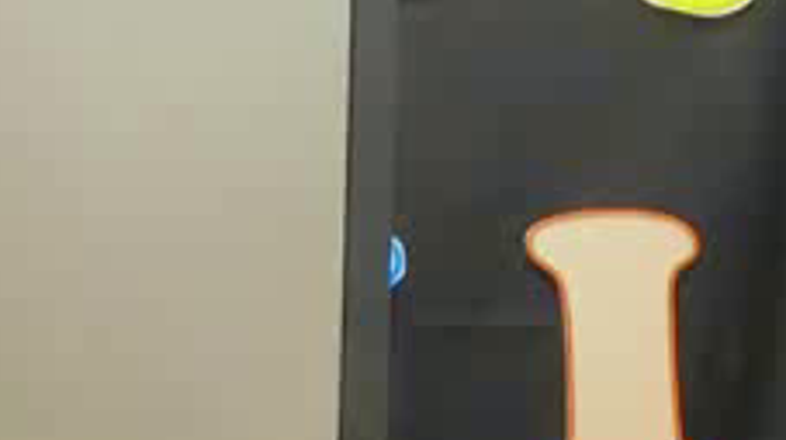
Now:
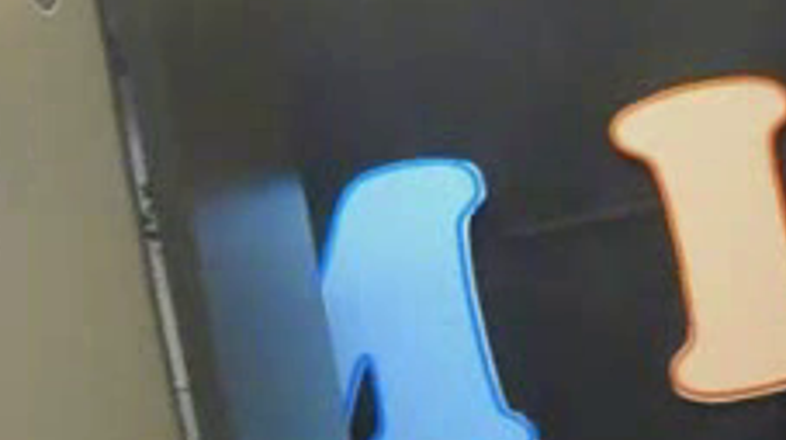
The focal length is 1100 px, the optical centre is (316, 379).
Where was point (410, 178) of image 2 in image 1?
hidden
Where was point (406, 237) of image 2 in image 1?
hidden
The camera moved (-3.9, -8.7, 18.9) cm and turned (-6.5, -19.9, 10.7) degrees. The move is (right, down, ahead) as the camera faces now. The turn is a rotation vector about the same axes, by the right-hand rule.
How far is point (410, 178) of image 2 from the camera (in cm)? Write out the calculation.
In image 1: hidden, so can't triangulate
Depth by eye ≈ 91.6 cm
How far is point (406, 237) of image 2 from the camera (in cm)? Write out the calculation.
In image 1: hidden, so can't triangulate
Depth by eye ≈ 91.8 cm
